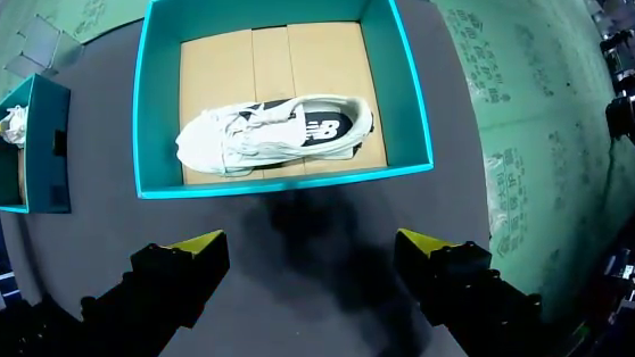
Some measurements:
**Question:** Edge to edge, how wide is the white shoe at (271, 135) in inches?
**Answer:** Just about 2.9 in.

**Question:** Range to the white shoe at (271, 135) in inches?
**Answer:** It's about 11.5 in away.

